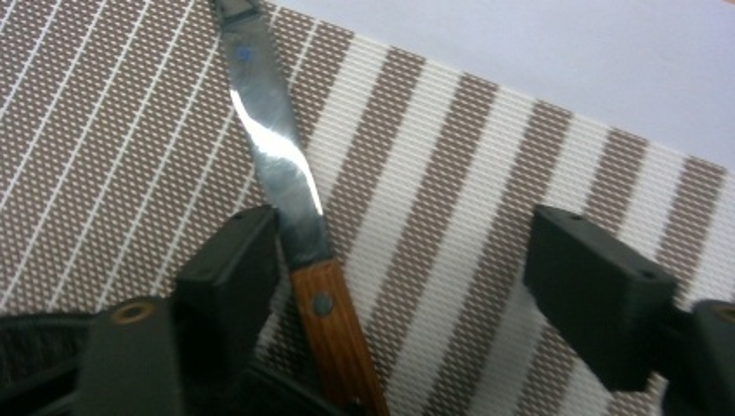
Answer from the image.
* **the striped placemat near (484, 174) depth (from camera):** 0.11 meters
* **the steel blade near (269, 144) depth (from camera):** 0.11 meters
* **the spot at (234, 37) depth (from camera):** 0.11 meters
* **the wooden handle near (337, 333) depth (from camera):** 0.09 meters
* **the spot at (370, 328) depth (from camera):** 0.10 meters
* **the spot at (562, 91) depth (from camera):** 0.11 meters
